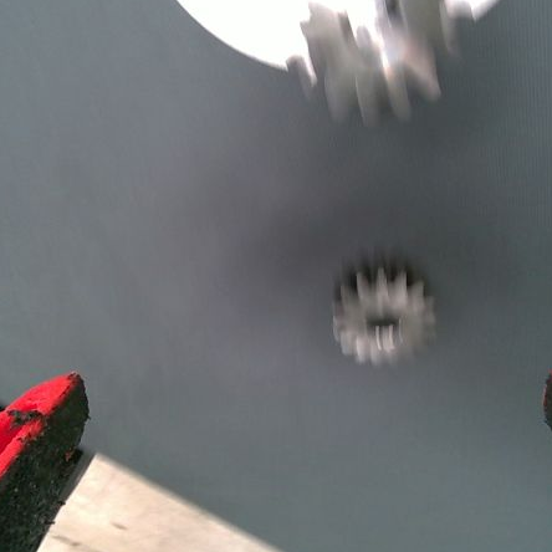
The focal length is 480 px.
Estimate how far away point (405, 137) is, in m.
0.178
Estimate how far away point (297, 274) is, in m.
0.217
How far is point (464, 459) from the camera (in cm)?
26.3
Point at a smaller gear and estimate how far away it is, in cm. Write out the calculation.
Location: (383, 321)
Edges: (333, 321), (431, 304)
Size in the image = √((431 − 333)² + (321 − 304)²) = 99 px
True size ≈ 4.4 cm
Depth = focal length × true size ÷ size in the image = 480 × 4.4 ÷ 99 = 21.3 cm
